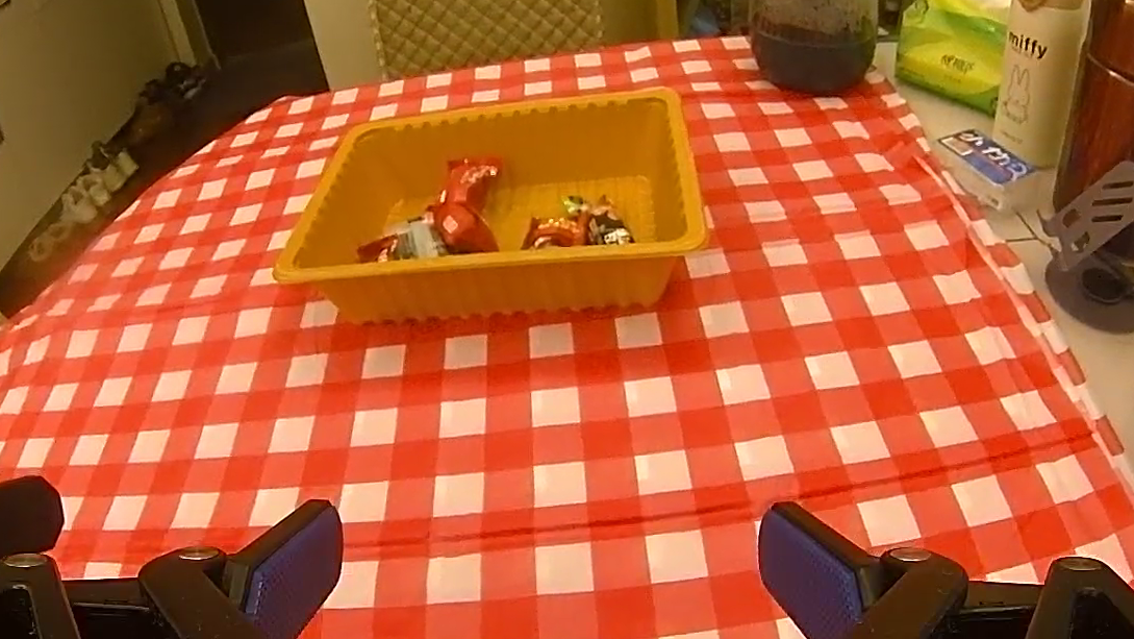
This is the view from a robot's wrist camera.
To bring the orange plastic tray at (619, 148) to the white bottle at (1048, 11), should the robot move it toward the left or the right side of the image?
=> right
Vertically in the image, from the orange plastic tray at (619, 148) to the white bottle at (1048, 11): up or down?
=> up
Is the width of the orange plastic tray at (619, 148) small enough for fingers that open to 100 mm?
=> No.
